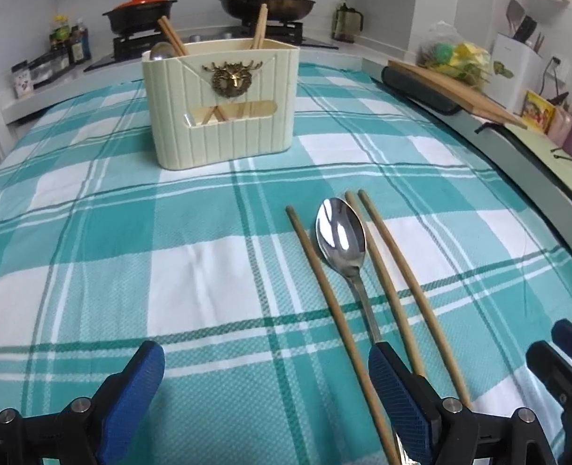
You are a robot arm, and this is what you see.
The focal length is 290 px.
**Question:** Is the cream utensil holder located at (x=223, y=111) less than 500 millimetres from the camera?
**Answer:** yes

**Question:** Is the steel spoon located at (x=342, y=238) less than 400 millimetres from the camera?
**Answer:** yes

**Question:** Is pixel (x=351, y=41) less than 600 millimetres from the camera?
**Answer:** no

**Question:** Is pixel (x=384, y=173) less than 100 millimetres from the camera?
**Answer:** no

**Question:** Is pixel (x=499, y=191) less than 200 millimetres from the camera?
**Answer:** no

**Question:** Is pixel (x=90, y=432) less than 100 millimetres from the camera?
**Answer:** yes

